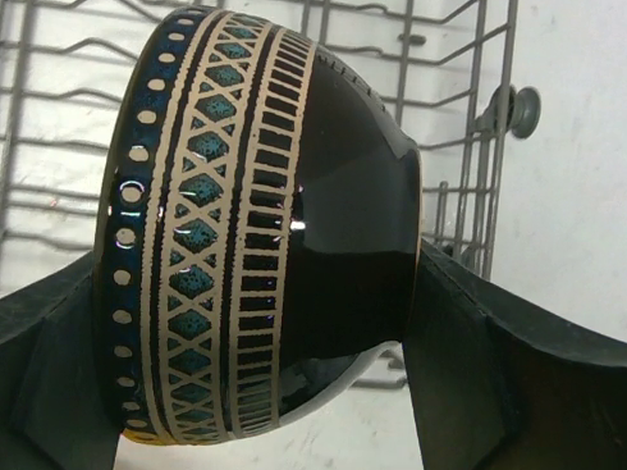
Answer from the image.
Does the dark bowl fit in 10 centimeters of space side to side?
yes

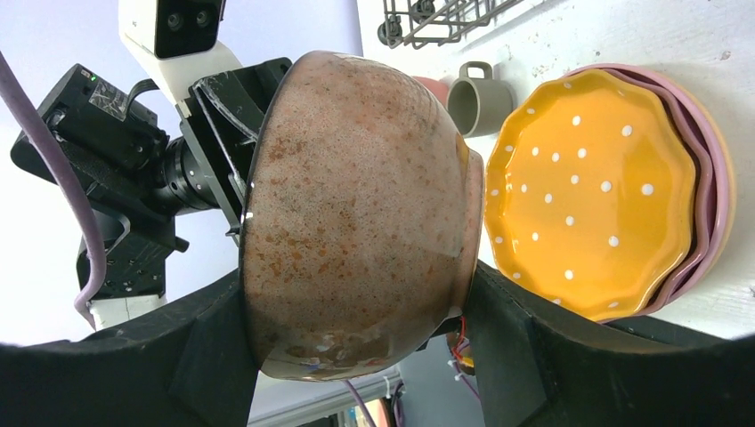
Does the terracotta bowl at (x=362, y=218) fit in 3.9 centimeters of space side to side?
no

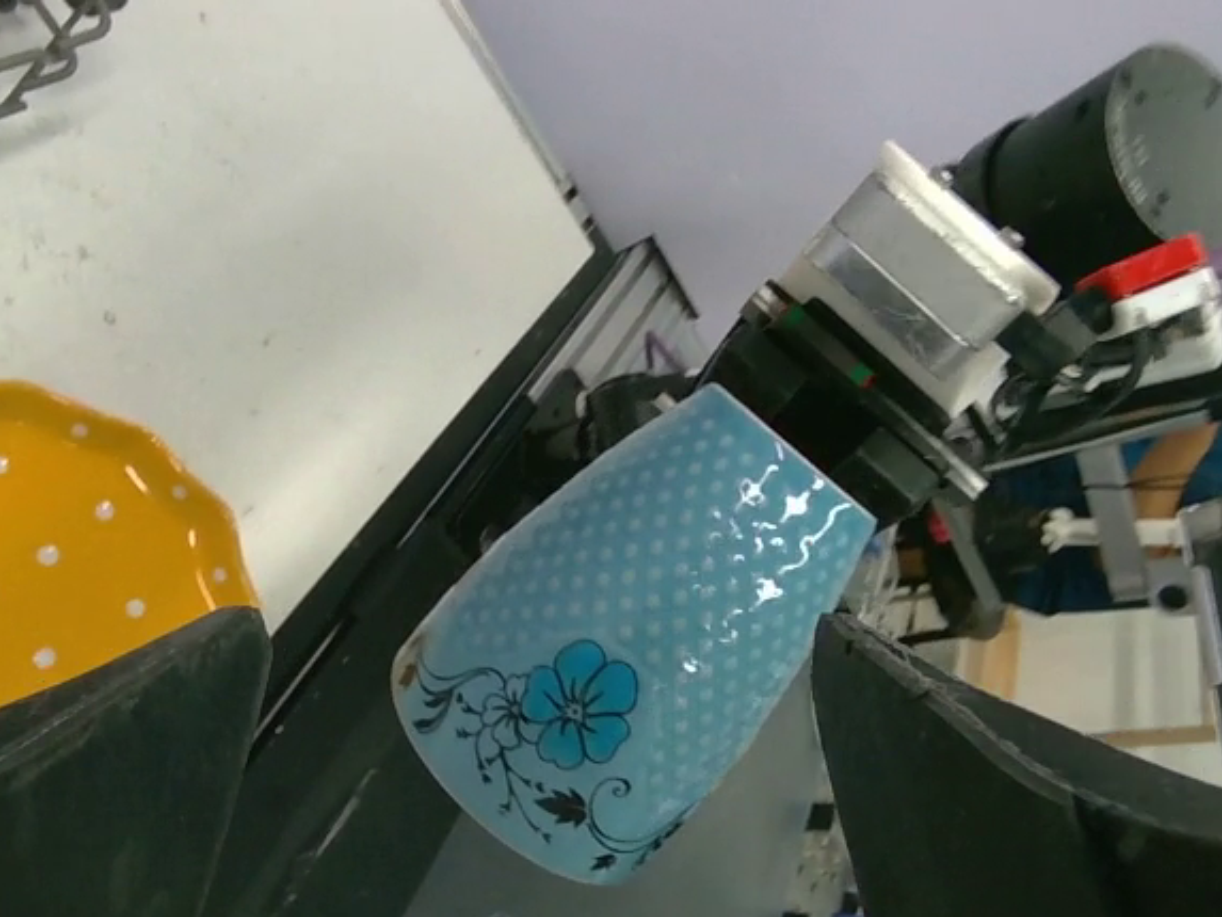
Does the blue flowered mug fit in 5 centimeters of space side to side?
no

